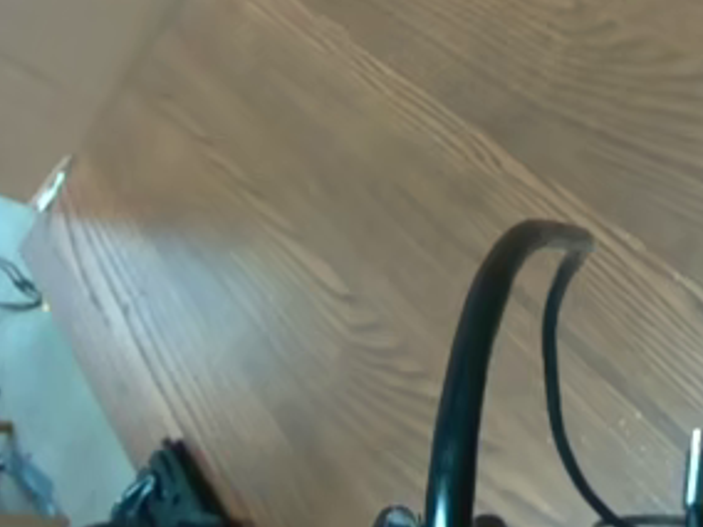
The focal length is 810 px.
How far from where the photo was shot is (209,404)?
0.718 metres

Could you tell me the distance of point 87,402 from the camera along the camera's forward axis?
2219 millimetres

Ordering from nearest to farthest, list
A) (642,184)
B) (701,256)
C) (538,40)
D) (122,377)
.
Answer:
1. (701,256)
2. (642,184)
3. (538,40)
4. (122,377)

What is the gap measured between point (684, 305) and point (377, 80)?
1.115 ft

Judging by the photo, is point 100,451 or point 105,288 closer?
point 105,288

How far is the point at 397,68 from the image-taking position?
68.3 centimetres

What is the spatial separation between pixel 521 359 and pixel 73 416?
1940mm

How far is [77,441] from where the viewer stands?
7.218 feet

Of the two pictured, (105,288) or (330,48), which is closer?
(330,48)

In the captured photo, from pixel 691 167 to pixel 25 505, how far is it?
2204mm

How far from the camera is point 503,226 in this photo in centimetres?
57.0

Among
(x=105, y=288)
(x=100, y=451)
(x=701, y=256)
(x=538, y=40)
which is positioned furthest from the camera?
(x=100, y=451)

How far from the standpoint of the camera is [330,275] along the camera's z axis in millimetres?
668

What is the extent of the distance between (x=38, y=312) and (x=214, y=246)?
6.226ft

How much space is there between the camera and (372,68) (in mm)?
703

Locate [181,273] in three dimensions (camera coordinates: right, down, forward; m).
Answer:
(-0.157, 0.009, 0.790)

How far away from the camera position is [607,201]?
52.3 cm

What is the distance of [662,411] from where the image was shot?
463 millimetres

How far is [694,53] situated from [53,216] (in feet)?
2.408

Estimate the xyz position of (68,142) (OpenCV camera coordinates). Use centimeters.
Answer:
(-31.6, -13.8, 95.8)

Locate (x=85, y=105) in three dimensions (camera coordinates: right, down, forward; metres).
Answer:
(-0.293, -0.178, 0.945)

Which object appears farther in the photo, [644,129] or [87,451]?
[87,451]

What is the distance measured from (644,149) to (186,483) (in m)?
0.443
